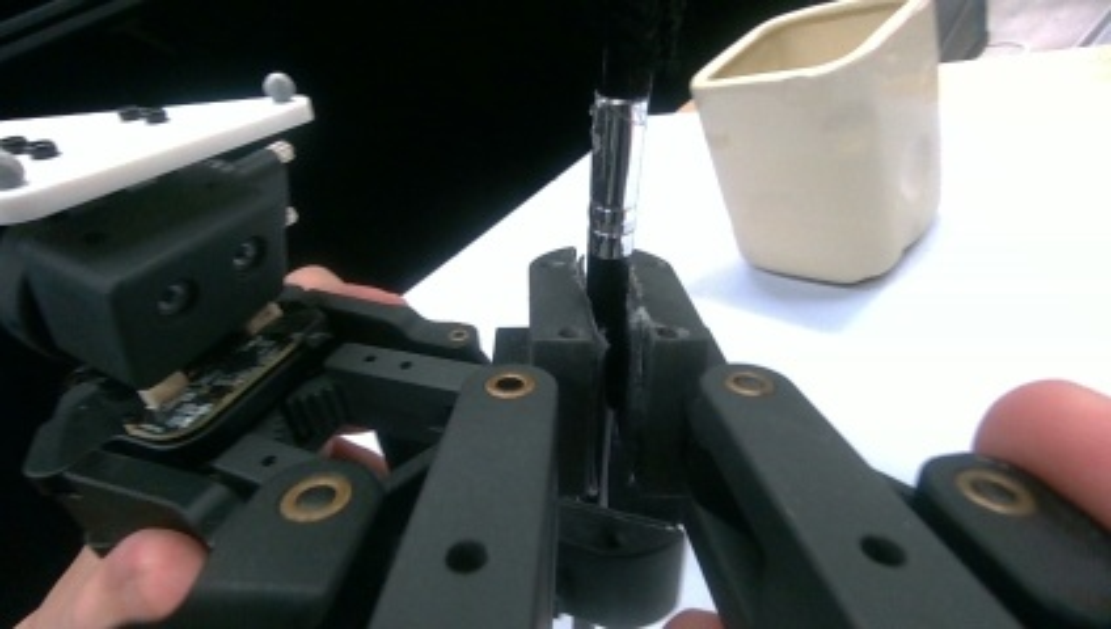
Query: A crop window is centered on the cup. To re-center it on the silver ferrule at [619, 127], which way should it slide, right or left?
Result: left
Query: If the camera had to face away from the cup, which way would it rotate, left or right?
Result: left
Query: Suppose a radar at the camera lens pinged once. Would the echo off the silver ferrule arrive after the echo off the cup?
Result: no
